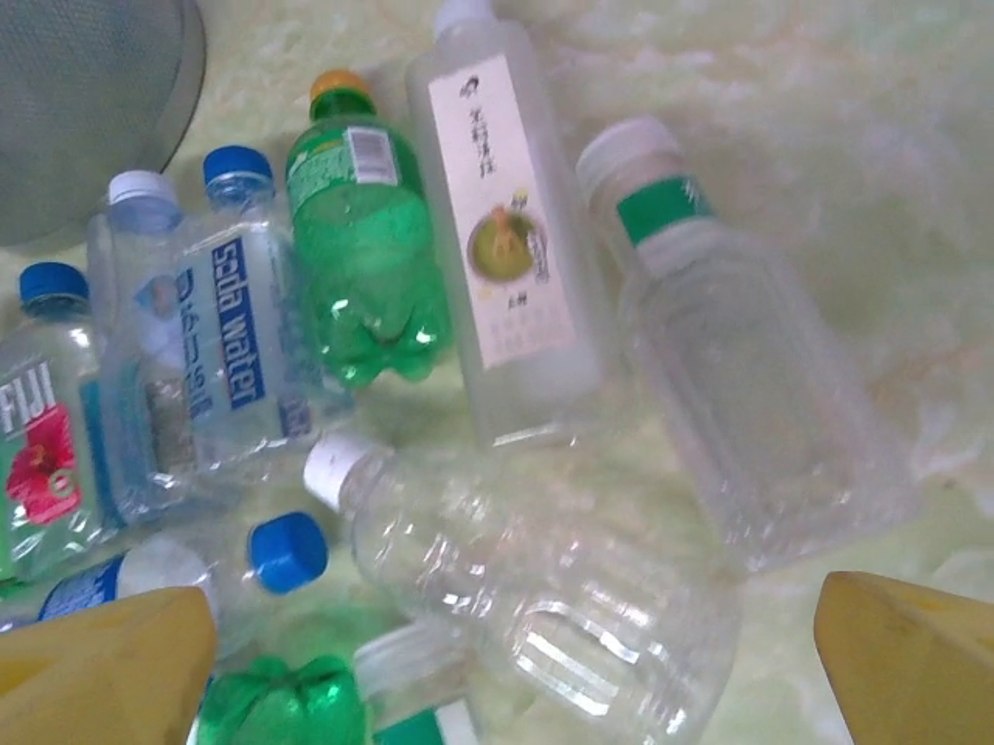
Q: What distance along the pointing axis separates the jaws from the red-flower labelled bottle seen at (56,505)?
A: About 145 mm.
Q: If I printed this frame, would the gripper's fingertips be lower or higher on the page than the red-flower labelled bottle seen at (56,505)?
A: Lower.
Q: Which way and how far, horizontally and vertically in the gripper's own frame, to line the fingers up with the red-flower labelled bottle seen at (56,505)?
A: Left by 198 mm / down by 91 mm.
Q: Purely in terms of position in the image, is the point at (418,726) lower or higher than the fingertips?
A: Lower.
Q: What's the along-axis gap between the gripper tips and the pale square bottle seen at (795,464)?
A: About 78 mm.
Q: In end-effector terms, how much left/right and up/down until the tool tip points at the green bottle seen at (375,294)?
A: Left by 50 mm / up by 3 mm.
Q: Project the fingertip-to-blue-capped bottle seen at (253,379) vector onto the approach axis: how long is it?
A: About 148 mm.
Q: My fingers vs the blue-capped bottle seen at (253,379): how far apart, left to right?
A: Left by 100 mm.
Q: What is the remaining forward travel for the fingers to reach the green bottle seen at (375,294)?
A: About 154 mm.
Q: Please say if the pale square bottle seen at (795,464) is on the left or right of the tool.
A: Right.
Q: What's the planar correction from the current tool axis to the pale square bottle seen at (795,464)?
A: Right by 83 mm / down by 25 mm.
